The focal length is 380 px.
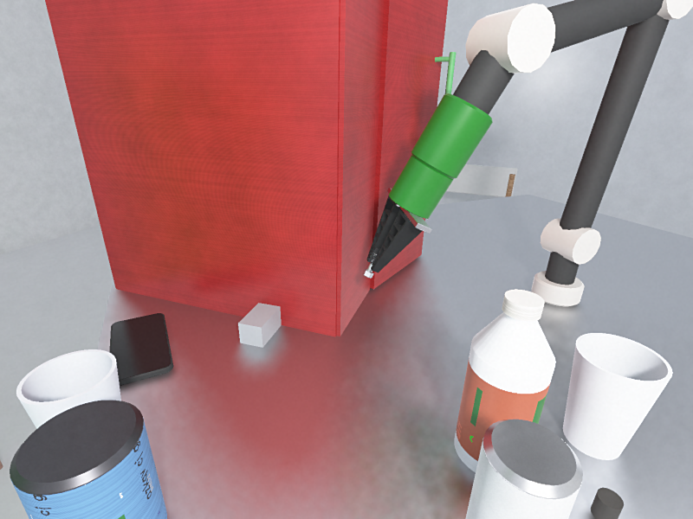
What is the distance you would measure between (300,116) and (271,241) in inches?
6.76

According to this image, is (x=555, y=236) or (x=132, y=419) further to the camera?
(x=555, y=236)

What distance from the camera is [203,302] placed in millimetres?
613

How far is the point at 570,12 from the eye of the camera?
0.410m

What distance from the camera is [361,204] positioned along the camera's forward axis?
0.557 m

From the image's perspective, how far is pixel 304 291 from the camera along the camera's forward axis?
1.768 feet

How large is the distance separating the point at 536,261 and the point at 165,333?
0.736 metres

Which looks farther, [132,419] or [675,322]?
[675,322]

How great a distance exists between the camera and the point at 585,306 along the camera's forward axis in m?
0.648

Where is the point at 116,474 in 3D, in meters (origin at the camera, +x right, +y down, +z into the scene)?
(-0.145, 0.135, 0.238)

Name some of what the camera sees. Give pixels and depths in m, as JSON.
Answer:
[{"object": "cup", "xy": [610, 395], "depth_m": 0.336}, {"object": "block", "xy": [260, 324], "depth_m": 0.517}, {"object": "phone", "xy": [140, 348], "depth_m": 0.504}, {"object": "cap", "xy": [606, 504], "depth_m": 0.307}]

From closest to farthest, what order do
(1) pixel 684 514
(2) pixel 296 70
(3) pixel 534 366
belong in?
(3) pixel 534 366 < (1) pixel 684 514 < (2) pixel 296 70

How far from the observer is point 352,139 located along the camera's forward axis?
477 millimetres

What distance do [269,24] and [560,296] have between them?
1.937 ft

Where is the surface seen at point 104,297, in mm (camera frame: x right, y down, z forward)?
(-1500, 239, 2350)

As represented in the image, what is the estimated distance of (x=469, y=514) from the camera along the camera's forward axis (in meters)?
0.246

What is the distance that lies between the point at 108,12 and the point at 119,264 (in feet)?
1.216

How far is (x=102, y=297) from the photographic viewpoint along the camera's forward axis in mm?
2360
